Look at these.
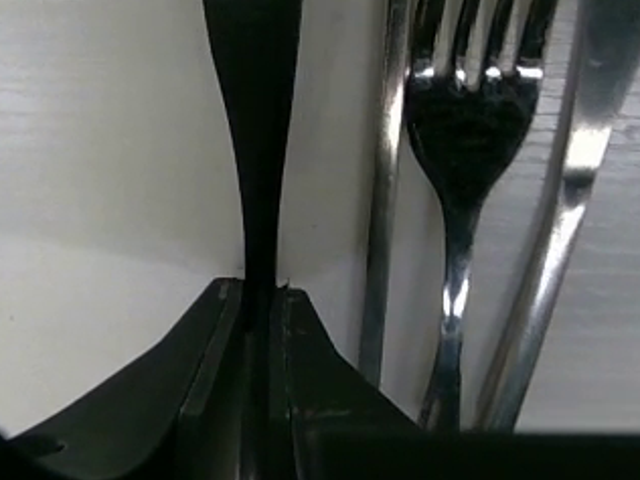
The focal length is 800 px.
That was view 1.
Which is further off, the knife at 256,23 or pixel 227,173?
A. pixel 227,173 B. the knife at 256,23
A
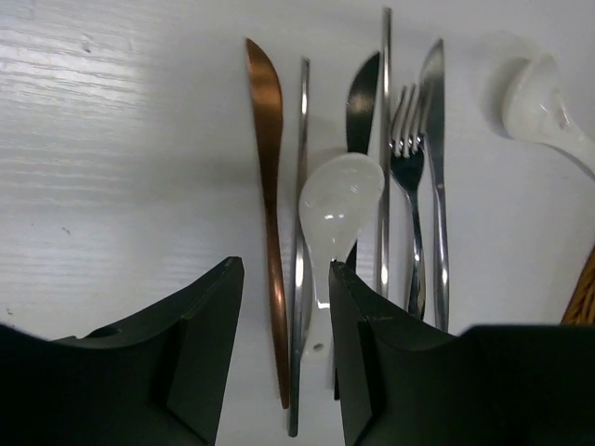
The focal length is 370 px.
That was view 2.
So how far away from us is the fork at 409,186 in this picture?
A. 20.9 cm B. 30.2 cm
A
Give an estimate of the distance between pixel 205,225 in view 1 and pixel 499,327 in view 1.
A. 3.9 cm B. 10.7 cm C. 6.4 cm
C
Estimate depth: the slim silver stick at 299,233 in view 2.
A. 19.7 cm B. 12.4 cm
A
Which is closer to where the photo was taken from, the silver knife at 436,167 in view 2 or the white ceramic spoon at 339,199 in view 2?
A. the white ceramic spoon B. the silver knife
A
